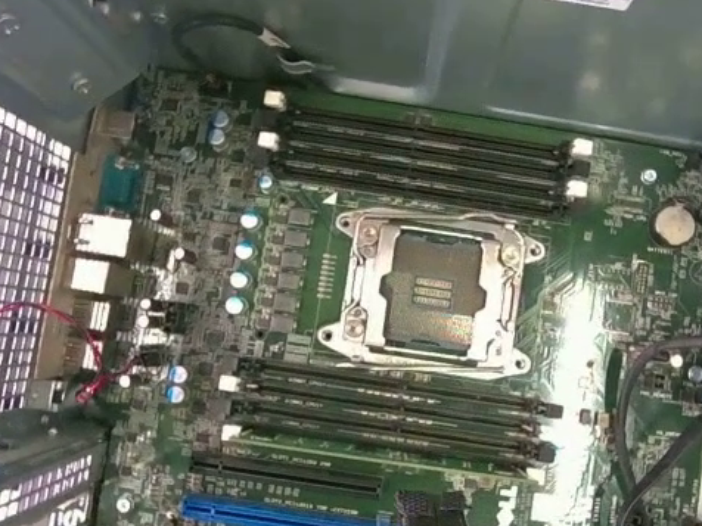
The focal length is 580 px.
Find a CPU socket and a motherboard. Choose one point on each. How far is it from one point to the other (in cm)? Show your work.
CPU socket: pixel (432, 282), depth ≈ 28.3 cm
Motherboard: pixel (367, 304), depth ≈ 27.7 cm
Difference across the image ≈ 3.3 cm
Depth difference = 28.3 - 27.7 = 0.6 cm
Distance = √(difference across the image² + depth difference²) = √(3.3² + 0.6²) = 3.4 cm
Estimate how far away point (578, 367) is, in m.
0.284
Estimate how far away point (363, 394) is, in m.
0.279
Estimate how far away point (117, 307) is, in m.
0.276
